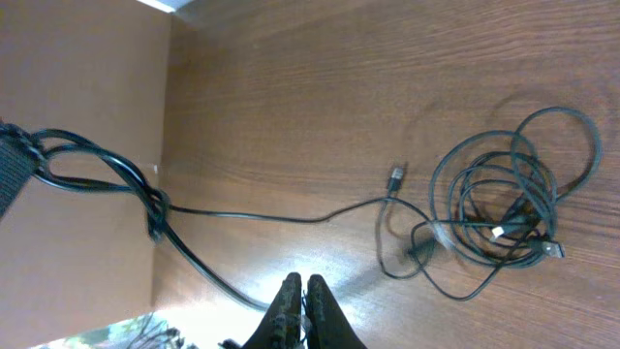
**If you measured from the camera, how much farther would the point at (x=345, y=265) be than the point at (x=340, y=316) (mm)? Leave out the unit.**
377

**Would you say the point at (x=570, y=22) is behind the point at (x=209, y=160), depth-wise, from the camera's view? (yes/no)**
No

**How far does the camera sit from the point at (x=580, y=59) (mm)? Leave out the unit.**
282

